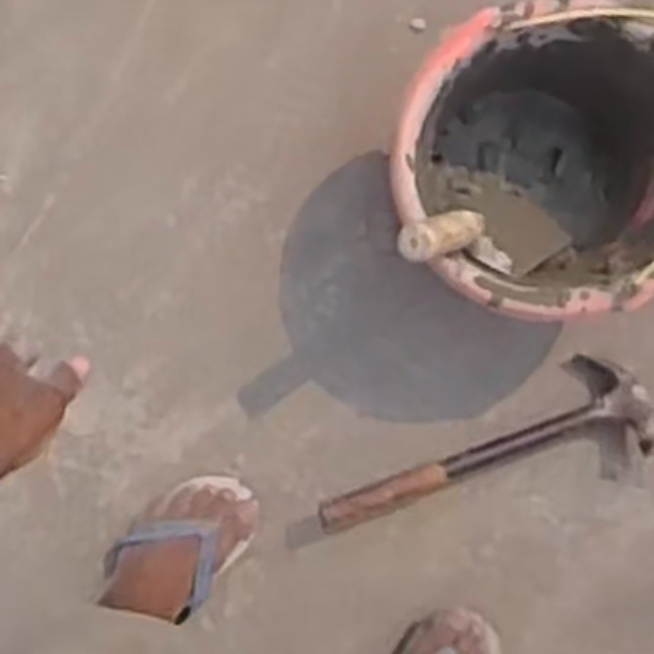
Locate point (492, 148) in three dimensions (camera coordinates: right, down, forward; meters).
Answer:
(0.176, -0.192, 1.305)

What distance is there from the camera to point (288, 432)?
1.32m

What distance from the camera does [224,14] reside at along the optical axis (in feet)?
4.21

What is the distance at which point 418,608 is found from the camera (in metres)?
1.32

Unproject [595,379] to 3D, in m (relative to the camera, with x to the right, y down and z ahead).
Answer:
(0.276, 0.052, 1.313)

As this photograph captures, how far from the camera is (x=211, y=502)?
127.8 centimetres

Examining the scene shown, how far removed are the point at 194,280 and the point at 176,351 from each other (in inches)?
3.11

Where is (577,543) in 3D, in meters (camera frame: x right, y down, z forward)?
(0.255, 0.220, 1.327)

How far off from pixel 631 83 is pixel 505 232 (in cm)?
19.4

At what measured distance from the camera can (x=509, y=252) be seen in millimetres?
1259

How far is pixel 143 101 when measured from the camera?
128.7 cm

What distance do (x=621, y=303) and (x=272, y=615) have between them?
49.9 centimetres

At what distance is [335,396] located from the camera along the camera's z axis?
4.346 ft

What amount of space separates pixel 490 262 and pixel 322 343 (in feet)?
0.73

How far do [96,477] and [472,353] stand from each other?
16.64 inches

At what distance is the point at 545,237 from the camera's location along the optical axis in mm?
1267

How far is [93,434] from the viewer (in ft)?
4.28

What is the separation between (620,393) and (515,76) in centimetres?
34.5
